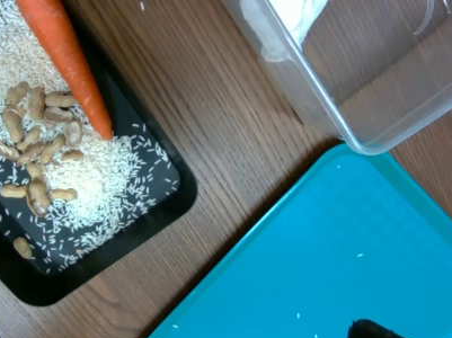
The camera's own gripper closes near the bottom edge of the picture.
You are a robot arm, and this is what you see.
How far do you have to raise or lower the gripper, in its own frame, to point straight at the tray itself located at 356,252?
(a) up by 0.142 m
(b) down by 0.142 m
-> b
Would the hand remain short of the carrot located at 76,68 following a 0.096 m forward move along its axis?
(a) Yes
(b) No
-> a
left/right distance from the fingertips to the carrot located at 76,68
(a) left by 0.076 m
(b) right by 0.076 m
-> a
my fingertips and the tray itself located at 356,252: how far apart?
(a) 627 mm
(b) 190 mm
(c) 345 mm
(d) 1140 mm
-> c
